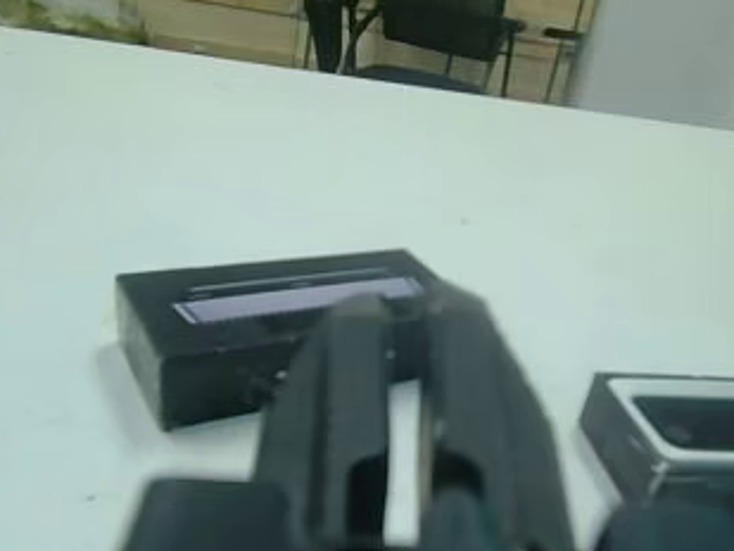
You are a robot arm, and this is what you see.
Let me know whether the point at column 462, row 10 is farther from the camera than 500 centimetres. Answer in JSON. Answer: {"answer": false}
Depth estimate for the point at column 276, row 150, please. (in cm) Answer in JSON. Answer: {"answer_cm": 45}
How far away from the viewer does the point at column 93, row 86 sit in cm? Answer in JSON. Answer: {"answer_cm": 51}
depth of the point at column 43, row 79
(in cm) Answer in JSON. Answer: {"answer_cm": 51}
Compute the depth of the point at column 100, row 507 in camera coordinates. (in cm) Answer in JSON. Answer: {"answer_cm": 17}
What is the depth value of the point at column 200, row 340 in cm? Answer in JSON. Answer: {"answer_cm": 20}
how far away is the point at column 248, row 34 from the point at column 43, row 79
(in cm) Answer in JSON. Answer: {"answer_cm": 214}
